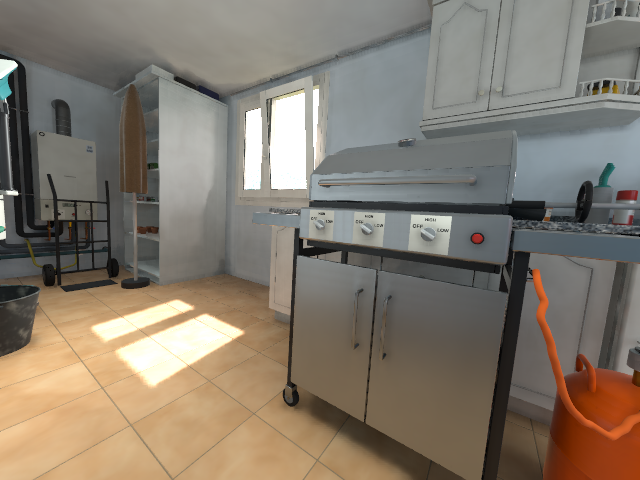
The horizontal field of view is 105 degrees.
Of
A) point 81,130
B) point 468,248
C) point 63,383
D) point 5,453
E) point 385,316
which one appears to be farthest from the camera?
point 81,130

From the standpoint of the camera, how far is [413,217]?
29.24 inches

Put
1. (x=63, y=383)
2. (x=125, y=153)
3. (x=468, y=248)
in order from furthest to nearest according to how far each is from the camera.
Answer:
(x=125, y=153) > (x=63, y=383) > (x=468, y=248)

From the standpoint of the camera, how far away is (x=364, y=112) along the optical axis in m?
2.123

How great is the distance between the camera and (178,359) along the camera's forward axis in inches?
55.75

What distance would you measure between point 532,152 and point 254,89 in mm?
2737

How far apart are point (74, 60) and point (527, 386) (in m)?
4.495

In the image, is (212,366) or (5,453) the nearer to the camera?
(5,453)

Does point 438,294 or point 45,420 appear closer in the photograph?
point 438,294

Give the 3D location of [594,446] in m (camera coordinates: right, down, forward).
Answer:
(0.702, 0.528, 0.633)

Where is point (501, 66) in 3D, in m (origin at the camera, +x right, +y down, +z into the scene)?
(0.982, -0.939, 1.338)

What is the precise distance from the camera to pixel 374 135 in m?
2.084

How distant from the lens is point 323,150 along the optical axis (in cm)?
236.4

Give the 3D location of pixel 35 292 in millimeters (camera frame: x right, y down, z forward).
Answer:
(-1683, 311, 1462)

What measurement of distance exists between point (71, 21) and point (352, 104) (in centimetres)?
236.9

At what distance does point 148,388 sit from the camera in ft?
3.869

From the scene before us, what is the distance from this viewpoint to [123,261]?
136.33 inches

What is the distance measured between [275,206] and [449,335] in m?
2.311

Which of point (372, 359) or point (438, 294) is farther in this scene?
point (372, 359)

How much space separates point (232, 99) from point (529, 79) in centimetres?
297.3

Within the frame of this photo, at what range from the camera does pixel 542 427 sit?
108.9 centimetres

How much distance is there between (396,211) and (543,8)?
4.770ft

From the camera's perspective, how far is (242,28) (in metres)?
1.959
